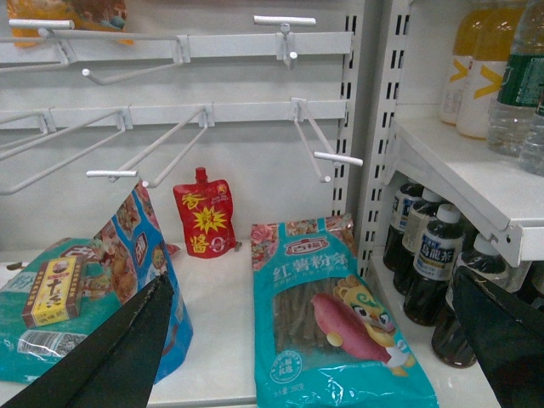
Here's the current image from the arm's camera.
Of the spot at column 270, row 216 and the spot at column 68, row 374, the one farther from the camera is the spot at column 270, row 216.
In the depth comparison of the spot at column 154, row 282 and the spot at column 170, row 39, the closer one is the spot at column 154, row 282.
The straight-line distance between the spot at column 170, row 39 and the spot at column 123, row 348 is 50.7 cm.
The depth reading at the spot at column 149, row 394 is 8.6 cm.
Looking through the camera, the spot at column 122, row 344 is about 7.2 cm away.
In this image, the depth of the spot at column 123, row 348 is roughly 7.2 cm.
